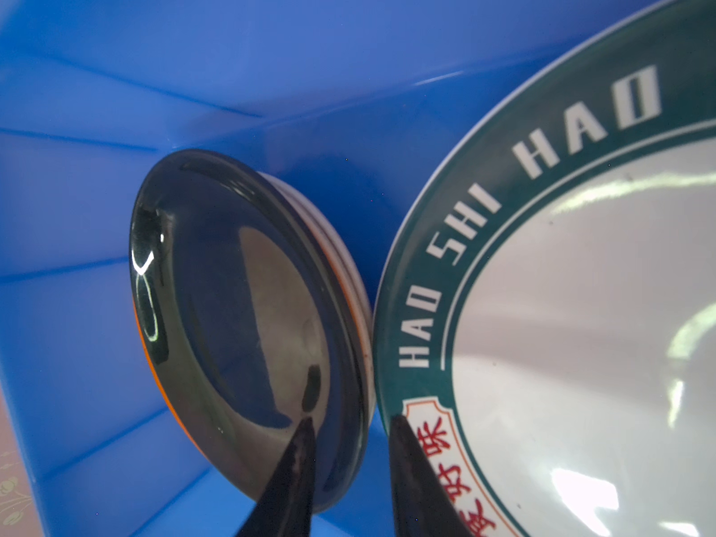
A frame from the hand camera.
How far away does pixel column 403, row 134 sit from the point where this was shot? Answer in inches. 4.5 in
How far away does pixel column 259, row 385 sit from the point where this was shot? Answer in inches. 5.8 in
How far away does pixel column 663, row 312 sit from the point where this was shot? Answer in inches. 3.1 in
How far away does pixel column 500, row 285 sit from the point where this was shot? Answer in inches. 3.8 in
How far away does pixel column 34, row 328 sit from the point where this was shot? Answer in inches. 5.7 in
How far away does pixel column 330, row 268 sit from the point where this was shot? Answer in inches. 4.2 in
